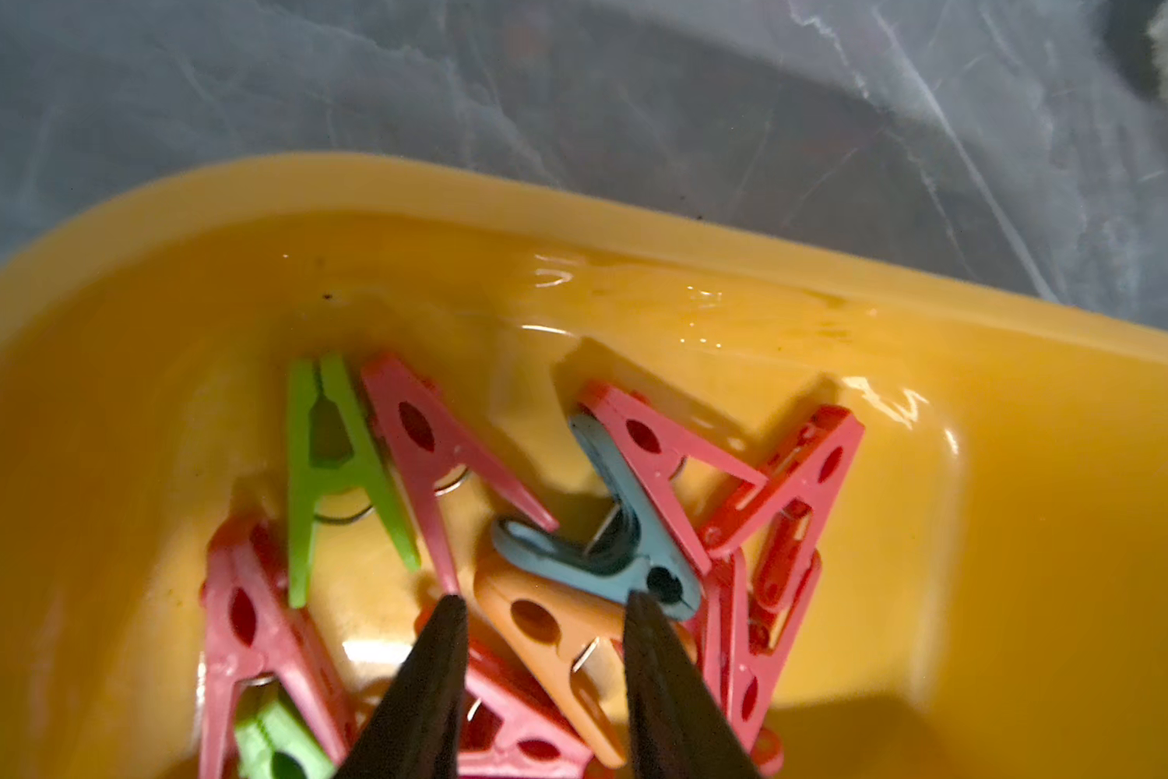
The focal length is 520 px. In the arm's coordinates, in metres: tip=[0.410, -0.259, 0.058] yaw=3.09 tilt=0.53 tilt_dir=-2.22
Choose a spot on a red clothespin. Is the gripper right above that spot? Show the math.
Red clothespin: pixel (264, 640)
Spot straight below the gripper: (518, 551)
Error right in the image ≈ -0.053 m
Error up in the image ≈ -0.011 m
Image right, in the arm's axes = (cos(yaw), sin(yaw)) = (cos(3.09), sin(3.09)) = (-0.999, 0.052)
Image up, in the arm's axes = (-sin(yaw), cos(yaw)) = (-0.052, -0.999)
Move = error right * image right + error up * image up = -0.053 * (-0.999, 0.052) + (-0.011) * (-0.052, -0.999) = (0.054, 0.008) m
New position = tip + move = (0.410, -0.259) + (0.054, 0.008) = (0.464, -0.251) m
Distance to move = sqrt(0.054^2 + 0.008^2) = 0.055 m
Lined up (within 0.02 m)? 0.055 >= 0.02, so no
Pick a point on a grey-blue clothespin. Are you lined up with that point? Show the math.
Grey-blue clothespin: pixel (633, 556)
Spot straight below the gripper: (518, 551)
Error right in the image ≈ 0.027 m
Error up in the image ≈ -0.004 m
Image right, in the arm's axes = (cos(yaw), sin(yaw)) = (cos(3.09), sin(3.09)) = (-0.999, 0.052)
Image up, in the arm's axes = (-sin(yaw), cos(yaw)) = (-0.052, -0.999)
Move = error right * image right + error up * image up = 0.027 * (-0.999, 0.052) + (-0.004) * (-0.052, -0.999) = (-0.027, 0.005) m
New position = tip + move = (0.410, -0.259) + (-0.027, 0.005) = (0.383, -0.254) m
Distance to move = sqrt((-0.027)^2 + 0.005^2) = 0.027 m
Lined up (within 0.02 m)? 0.027 >= 0.02, so no
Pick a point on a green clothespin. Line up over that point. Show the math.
Green clothespin: pixel (332, 445)
Spot straight below the gripper: (518, 551)
Error right in the image ≈ -0.039 m
Error up in the image ≈ 0.025 m
Image right, in the arm's axes = (cos(yaw), sin(yaw)) = (cos(3.09), sin(3.09)) = (-0.999, 0.052)
Image up, in the arm's axes = (-sin(yaw), cos(yaw)) = (-0.052, -0.999)
Move = error right * image right + error up * image up = -0.039 * (-0.999, 0.052) + 0.025 * (-0.052, -0.999) = (0.038, -0.027) m
New position = tip + move = (0.410, -0.259) + (0.038, -0.027) = (0.448, -0.286) m
Distance to move = sqrt(0.038^2 + (-0.027)^2) = 0.047 m
Already lined up (within 0.02 m)? 0.047 >= 0.02, so no
